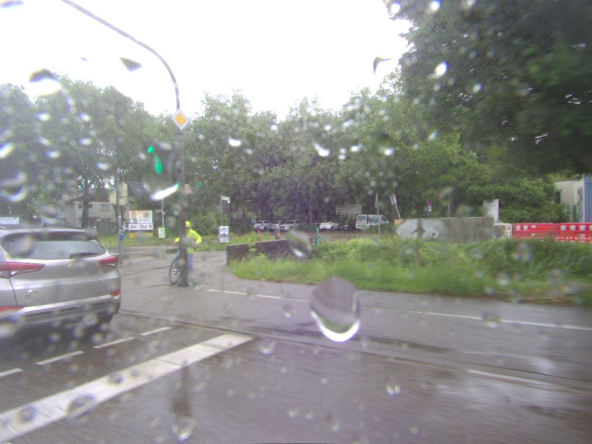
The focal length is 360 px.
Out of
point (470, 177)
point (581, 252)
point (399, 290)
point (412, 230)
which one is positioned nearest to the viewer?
point (399, 290)

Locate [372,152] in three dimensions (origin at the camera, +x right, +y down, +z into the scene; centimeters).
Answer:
(778, -672, 3714)

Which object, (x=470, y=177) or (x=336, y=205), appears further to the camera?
(x=336, y=205)

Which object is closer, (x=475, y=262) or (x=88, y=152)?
(x=475, y=262)

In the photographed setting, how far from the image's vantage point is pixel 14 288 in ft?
13.6

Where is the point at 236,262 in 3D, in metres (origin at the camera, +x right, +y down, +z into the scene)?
(-1.98, 1.29, 12.08)

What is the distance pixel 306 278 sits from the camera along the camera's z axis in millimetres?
9222

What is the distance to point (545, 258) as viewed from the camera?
1207cm

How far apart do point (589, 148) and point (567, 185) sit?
2916 centimetres

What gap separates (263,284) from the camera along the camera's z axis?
908 centimetres

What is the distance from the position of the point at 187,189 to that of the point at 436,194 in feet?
91.9

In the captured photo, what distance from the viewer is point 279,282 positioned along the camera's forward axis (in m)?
9.28

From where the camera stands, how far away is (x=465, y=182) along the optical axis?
101 ft

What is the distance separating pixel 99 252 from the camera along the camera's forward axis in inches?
193

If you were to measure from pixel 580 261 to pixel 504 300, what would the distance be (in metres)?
6.85

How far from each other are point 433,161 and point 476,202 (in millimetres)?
5678

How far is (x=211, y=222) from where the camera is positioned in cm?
3806

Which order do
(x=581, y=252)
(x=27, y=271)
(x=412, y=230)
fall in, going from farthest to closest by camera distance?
(x=412, y=230)
(x=581, y=252)
(x=27, y=271)

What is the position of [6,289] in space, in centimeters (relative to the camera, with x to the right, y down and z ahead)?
(-329, 74, 408)

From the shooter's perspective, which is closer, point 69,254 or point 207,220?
point 69,254

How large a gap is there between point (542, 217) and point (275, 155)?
30.2 meters

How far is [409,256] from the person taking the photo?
45.5ft

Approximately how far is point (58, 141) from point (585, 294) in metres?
45.0
